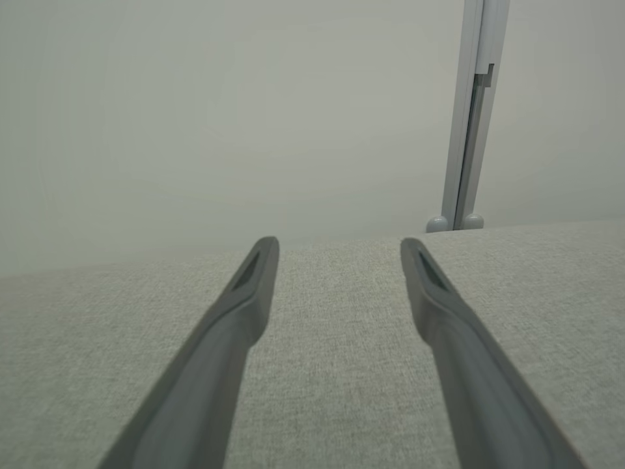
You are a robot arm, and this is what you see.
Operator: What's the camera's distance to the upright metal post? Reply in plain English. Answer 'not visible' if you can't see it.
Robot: The depth of the upright metal post is 0.53 m.
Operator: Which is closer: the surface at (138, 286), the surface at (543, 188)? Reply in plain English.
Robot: Of the surface at (543, 188) and the surface at (138, 286), the one nearer the lens is the surface at (138, 286).
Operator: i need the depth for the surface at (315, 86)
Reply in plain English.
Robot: The distance from the camera to the surface at (315, 86) is 0.49 m.
